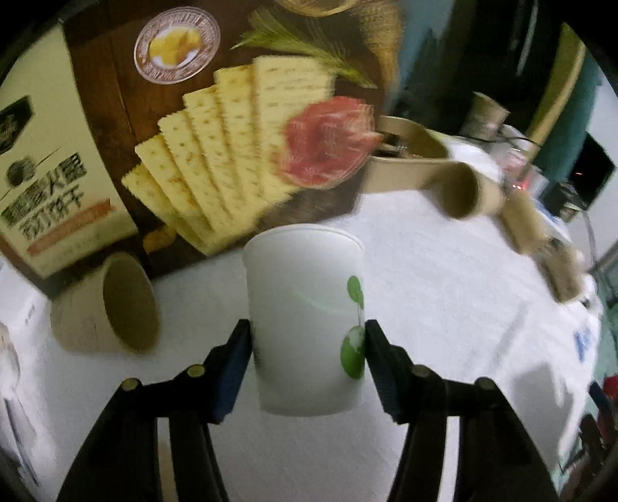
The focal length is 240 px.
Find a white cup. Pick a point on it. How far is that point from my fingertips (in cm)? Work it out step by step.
Where the fingertips would meet: pixel (305, 325), depth ≈ 13.1 cm
White cup: pixel (303, 270), depth ≈ 9.8 cm
Ahead = object depth - fingertip depth = 9.8 - 13.1 = -3.3 cm
Right of the fingertips ≈ -0.1 cm
Down from the fingertips ≈ -3.2 cm
Distance = √(ahead² + right² + down²) = √((-3.3)² + (-0.1)² + (-3.2)²) = 4.6 cm
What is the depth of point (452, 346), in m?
0.175
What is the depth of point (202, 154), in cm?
13.1
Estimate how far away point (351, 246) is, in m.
0.106
